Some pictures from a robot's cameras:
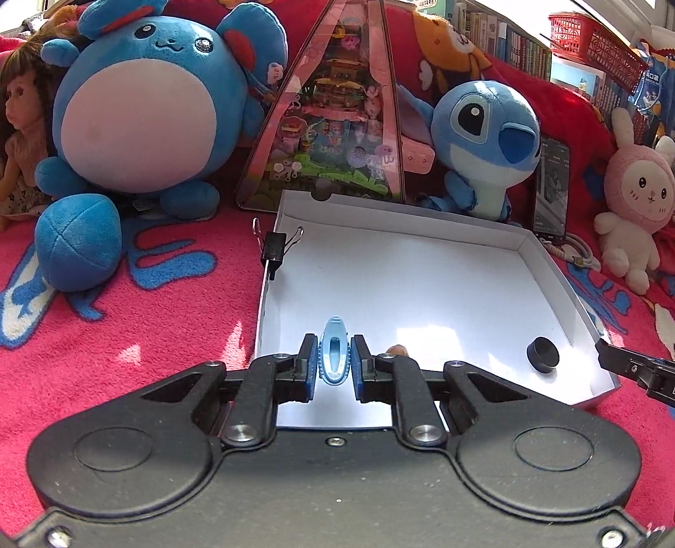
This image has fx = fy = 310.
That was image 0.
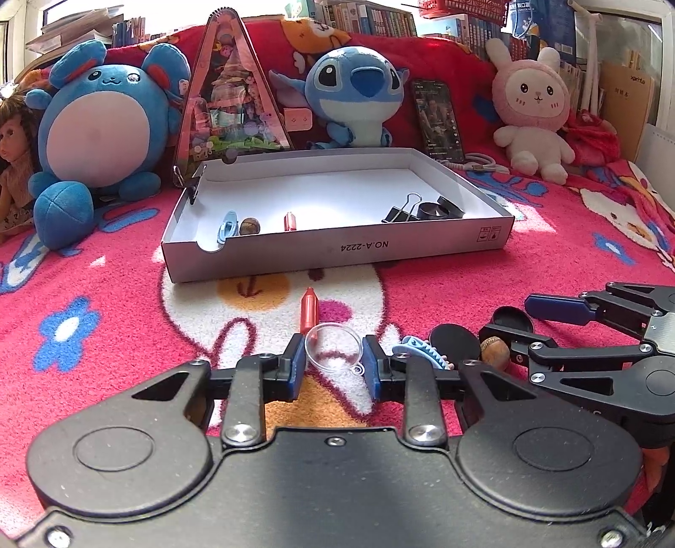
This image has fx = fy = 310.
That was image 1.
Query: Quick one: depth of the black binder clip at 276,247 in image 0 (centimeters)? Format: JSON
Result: {"result_cm": 22.0}
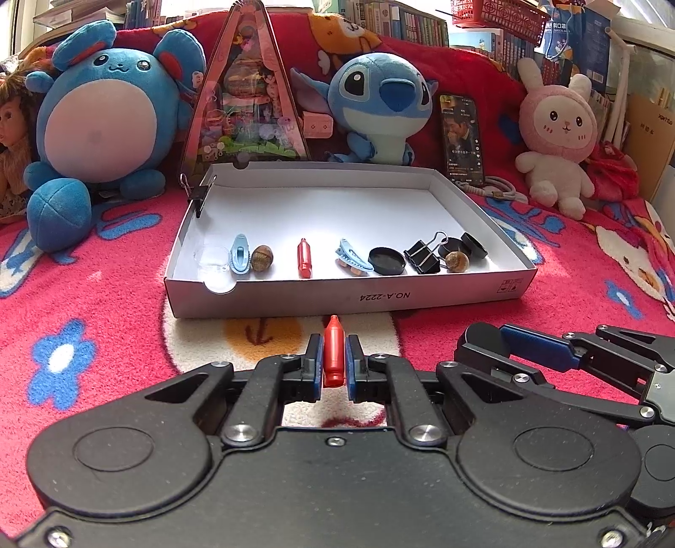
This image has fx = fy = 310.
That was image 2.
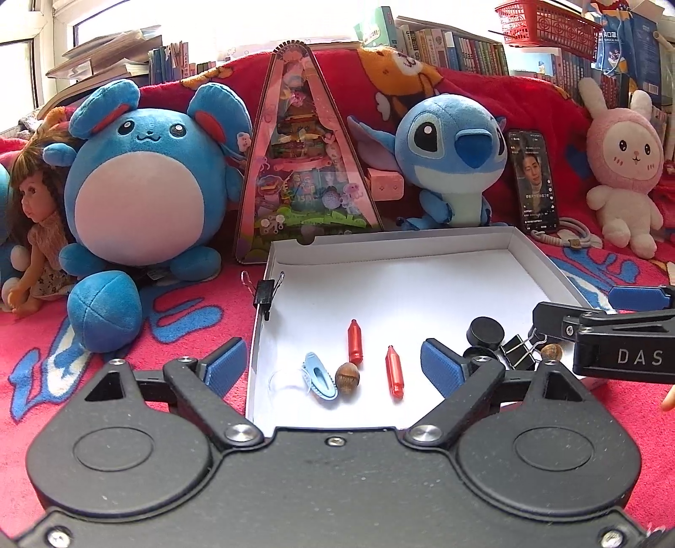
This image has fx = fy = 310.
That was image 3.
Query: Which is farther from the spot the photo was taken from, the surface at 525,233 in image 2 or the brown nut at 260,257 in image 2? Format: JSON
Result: {"result": "surface at 525,233 in image 2"}
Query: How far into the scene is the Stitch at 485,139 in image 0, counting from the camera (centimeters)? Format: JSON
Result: {"result_cm": 27.1}
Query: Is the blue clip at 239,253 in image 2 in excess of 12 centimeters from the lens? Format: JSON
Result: {"result": true}
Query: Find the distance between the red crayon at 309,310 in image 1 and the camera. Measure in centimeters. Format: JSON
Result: {"result_cm": 18.7}
